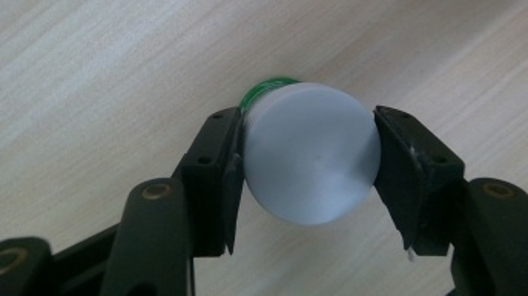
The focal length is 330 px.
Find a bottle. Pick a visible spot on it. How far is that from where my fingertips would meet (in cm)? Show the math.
Where the fingertips would meet: pixel (304, 134), depth ≈ 11.4 cm
Bottle: pixel (309, 152), depth ≈ 9.2 cm
Forward = object depth - fingertip depth = 9.2 - 11.4 = -2.2 cm
Right of the fingertips ≈ -0.1 cm
Down from the fingertips ≈ 0.4 cm
Straight-line distance = √(forward² + right² + down²) = √((-2.2)² + (-0.1)² + 0.4²) = 2.2 cm
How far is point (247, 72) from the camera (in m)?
0.14
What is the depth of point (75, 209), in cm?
14.0
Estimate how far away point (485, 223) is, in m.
0.06
